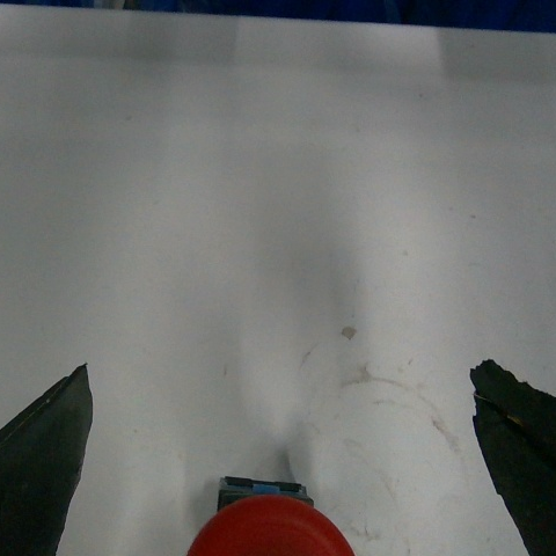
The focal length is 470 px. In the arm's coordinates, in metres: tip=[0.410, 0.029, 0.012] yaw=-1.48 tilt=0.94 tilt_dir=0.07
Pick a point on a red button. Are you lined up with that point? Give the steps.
Red button: pixel (266, 524)
Going straight down, the gripper lands at: (259, 431)
Error right in the picture ≈ -0.003 m
Error up in the picture ≈ -0.026 m
Picture right, in the arm's axes = (cos(yaw), sin(yaw)) = (cos(-1.48), sin(-1.48)) = (0.091, -0.996)
Picture up, in the arm's axes = (-sin(yaw), cos(yaw)) = (0.996, 0.091)
Move = error right · picture right + error up · picture up = -0.003 · (0.091, -0.996) + (-0.026) · (0.996, 0.091) = (-0.026, 0.001) m
Goal = tip + move = (0.410, 0.029) + (-0.026, 0.001) = (0.384, 0.030) m
Length of the move = √((-0.026)² + 0.001²) = 0.026 m
Lined up (within 0.02 m)? 0.026 ≥ 0.02, so no
